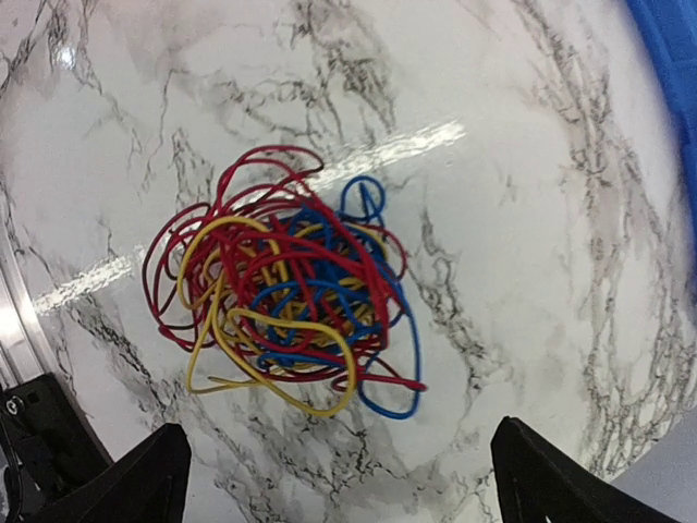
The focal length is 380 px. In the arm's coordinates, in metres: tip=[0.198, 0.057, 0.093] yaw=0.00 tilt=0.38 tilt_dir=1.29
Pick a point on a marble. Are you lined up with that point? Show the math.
Marble: pixel (509, 120)
Going straight down, the gripper lands at: (322, 352)
Offset right in the picture ≈ 0.097 m
Offset up in the picture ≈ 0.115 m
Picture right, in the arm's axes = (cos(yaw), sin(yaw)) = (cos(0.00), sin(0.00)) = (1.000, 0.000)
Picture up, in the arm's axes = (-sin(yaw), cos(yaw)) = (0.000, 1.000)
Move = offset right × picture right + offset up × picture up = 0.097 × (1.000, 0.000) + 0.115 × (0.000, 1.000) = (0.097, 0.115) m
New position = tip + move = (0.198, 0.057) + (0.097, 0.115) = (0.295, 0.172) m
Distance to move = √(0.097² + 0.115²) = 0.150 m
Lined up (within 0.02 m)? 0.150 ≥ 0.02, so no
